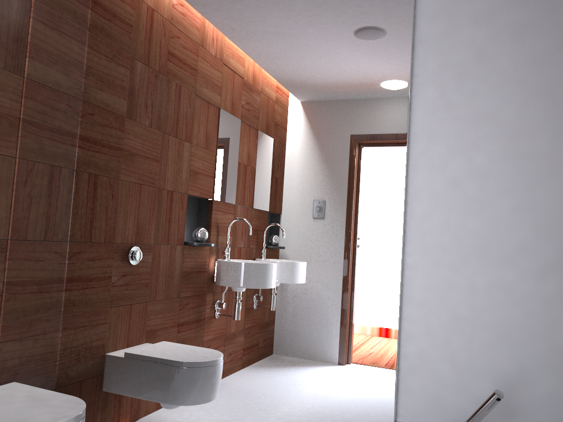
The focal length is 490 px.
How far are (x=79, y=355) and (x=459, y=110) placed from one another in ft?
5.86

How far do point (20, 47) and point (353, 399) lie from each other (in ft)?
5.90

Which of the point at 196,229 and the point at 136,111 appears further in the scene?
the point at 136,111

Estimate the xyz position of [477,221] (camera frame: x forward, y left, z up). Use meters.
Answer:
(1.55, -0.62, -0.03)

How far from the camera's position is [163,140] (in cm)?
200

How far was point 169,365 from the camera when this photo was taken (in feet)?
6.24

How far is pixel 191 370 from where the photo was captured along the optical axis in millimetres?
1864

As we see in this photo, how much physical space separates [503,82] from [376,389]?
1078mm

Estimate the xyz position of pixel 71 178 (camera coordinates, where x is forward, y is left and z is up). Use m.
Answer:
(2.14, 0.92, 0.14)

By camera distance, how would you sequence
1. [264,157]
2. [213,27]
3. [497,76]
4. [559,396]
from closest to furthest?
[559,396], [497,76], [264,157], [213,27]

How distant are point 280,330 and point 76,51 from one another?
1496 mm

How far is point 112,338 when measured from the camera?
2.01 meters

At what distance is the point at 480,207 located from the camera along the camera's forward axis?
61.1 inches

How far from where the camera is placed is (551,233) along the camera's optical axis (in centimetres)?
147

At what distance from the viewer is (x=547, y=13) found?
1.53 meters

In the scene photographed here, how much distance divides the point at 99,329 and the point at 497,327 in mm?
1529

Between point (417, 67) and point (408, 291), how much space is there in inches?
29.9

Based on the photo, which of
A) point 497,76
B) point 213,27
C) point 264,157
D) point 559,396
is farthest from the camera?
point 213,27

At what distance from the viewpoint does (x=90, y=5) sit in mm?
2215

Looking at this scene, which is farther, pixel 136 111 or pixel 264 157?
pixel 136 111

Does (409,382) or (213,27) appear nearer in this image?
(409,382)

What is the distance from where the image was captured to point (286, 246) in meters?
1.76

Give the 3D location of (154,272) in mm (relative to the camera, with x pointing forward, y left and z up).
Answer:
(1964, 513, -247)
